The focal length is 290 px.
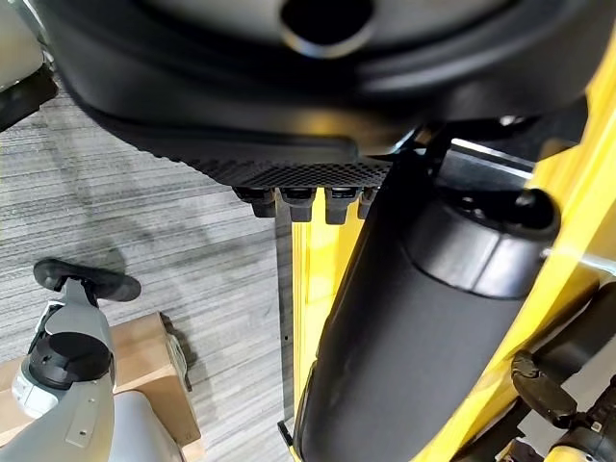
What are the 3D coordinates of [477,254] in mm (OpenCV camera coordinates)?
(26, 2, 48)

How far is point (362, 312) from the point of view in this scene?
6.2cm

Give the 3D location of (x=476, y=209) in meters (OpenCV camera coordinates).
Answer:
(0.026, -0.006, 0.050)

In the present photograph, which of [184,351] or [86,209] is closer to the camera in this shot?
[86,209]

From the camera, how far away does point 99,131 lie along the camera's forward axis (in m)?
0.516

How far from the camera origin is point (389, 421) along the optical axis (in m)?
0.066

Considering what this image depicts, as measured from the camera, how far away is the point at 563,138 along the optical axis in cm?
5.0

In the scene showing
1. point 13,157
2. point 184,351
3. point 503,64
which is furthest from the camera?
point 184,351

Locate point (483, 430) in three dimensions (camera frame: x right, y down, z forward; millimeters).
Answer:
(315, 369, 575)

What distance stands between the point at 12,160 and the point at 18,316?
1.008ft

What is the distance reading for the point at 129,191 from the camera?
1.897 feet

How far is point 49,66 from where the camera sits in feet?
0.879

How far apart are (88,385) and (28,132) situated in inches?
16.50

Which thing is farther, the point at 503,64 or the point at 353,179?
the point at 353,179

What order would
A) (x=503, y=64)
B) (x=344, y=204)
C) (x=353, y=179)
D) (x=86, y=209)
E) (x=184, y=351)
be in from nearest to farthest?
1. (x=503, y=64)
2. (x=353, y=179)
3. (x=344, y=204)
4. (x=86, y=209)
5. (x=184, y=351)

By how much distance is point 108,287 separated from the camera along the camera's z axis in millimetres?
606

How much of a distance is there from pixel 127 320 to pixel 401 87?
814mm

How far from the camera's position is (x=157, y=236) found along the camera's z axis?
0.640m

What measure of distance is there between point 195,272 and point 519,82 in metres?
0.767

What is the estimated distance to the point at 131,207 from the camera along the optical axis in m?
0.592

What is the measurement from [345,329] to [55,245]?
0.708m

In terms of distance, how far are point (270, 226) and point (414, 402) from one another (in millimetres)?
732

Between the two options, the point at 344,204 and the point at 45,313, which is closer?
the point at 344,204
